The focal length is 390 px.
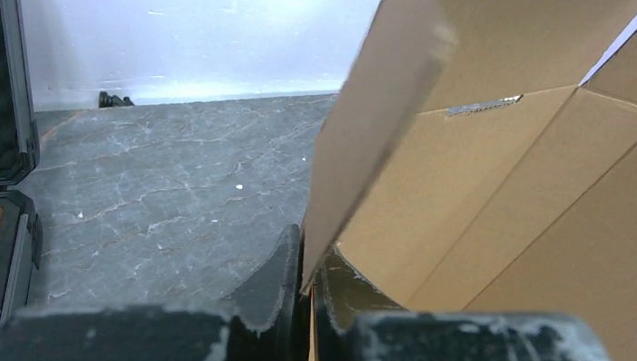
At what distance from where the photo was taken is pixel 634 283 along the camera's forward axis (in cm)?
23.9

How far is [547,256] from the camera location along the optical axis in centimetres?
28.4

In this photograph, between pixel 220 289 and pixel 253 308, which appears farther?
pixel 220 289

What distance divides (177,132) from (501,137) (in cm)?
36.5

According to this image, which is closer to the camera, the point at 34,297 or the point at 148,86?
the point at 34,297

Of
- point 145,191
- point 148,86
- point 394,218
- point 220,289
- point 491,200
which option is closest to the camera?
point 394,218

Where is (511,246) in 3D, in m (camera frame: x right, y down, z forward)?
(0.148, 0.051, 0.300)

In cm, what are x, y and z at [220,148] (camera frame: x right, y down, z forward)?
(-11.7, -3.8, 46.7)

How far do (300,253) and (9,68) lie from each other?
303 millimetres

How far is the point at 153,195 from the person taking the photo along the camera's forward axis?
0.396 metres

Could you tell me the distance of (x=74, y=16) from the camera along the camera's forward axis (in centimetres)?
40.4

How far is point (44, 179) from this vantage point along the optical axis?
372 millimetres

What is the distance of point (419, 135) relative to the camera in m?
0.180

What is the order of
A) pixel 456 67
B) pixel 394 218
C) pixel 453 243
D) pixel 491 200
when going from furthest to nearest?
pixel 453 243 → pixel 491 200 → pixel 394 218 → pixel 456 67

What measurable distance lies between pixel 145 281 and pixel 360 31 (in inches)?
17.89

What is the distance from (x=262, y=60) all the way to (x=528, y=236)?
407 mm

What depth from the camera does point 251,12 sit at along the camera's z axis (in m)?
0.489

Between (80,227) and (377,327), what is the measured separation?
1.280 feet

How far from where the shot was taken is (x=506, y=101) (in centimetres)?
19.9

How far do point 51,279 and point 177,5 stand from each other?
31.4 cm

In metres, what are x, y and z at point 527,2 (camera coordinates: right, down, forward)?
(0.081, -0.069, 0.152)

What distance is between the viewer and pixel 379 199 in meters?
0.196
